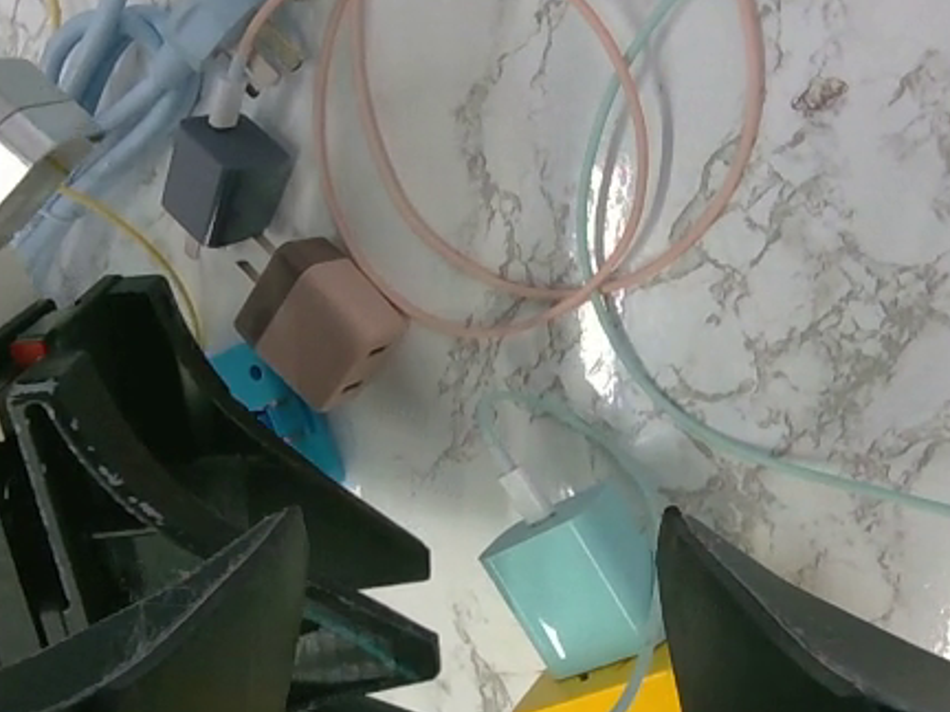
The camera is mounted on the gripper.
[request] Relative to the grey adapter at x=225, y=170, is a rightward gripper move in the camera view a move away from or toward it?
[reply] Away from
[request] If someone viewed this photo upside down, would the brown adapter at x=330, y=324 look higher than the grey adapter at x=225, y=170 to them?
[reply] Yes
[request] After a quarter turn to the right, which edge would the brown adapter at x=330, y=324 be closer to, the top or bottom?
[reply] Top
